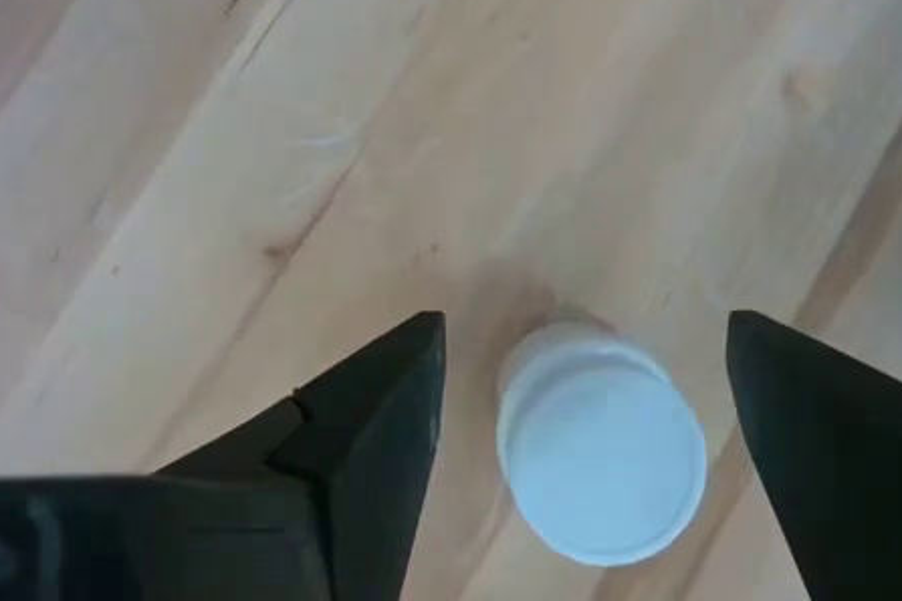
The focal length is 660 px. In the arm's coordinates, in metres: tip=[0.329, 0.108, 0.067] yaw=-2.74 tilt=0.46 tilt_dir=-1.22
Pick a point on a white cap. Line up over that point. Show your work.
White cap: pixel (604, 452)
Going straight down, the gripper lands at: (596, 342)
Offset right in the picture ≈ 0.001 m
Offset up in the picture ≈ -0.019 m
Picture right, in the arm's axes = (cos(yaw), sin(yaw)) = (cos(-2.74), sin(-2.74)) = (-0.920, -0.391)
Picture up, in the arm's axes = (-sin(yaw), cos(yaw)) = (0.391, -0.920)
Move = offset right * picture right + offset up * picture up = 0.001 * (-0.920, -0.391) + (-0.019) * (0.391, -0.920) = (-0.008, 0.017) m
Goal = tip + move = (0.329, 0.108) + (-0.008, 0.017) = (0.321, 0.125) m
Distance to move = sqrt((-0.008)^2 + 0.017^2) = 0.019 m
Already lined up (within 0.02 m)? 0.019 < 0.02, so yes
